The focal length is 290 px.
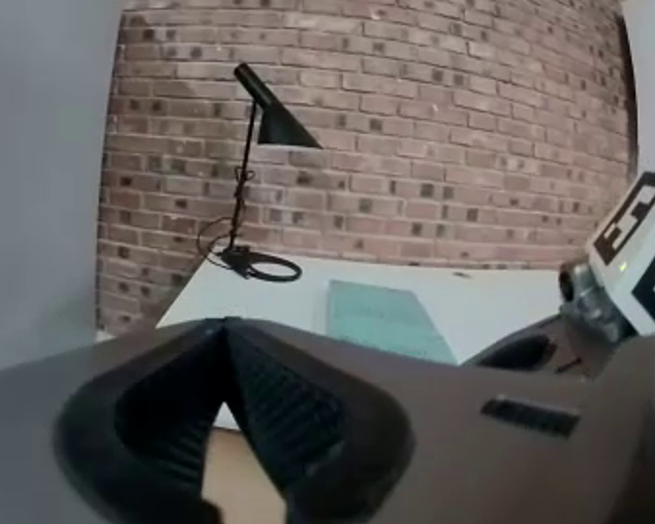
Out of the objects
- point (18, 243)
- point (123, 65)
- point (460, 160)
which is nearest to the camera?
point (18, 243)

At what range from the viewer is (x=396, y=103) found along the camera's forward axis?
32.27 inches

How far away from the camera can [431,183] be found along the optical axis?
917mm

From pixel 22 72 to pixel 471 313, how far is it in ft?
3.410

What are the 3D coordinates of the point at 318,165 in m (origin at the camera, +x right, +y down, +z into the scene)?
(-0.016, -0.270, 0.823)

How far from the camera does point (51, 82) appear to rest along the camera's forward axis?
1.076 ft

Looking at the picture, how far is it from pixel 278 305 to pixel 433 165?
2.146 feet

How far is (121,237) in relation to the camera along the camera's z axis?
75.4 cm

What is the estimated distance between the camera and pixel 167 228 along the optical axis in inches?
30.64

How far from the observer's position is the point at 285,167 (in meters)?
0.804

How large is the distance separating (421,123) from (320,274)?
1.779 feet

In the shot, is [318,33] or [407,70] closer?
[318,33]

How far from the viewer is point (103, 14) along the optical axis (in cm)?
41.0

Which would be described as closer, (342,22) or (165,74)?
(165,74)

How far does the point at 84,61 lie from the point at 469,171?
1.154m

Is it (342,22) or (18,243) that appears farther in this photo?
(342,22)

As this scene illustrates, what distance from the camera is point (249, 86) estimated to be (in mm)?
600

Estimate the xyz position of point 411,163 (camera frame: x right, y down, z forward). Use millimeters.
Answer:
(264, -280, 884)

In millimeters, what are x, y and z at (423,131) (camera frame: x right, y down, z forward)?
(309, -375, 863)

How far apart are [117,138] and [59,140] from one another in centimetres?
27.8

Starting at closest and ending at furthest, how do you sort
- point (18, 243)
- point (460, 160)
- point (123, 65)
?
point (18, 243) < point (123, 65) < point (460, 160)

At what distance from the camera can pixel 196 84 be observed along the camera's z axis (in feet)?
2.192

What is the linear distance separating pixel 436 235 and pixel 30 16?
1.185 meters
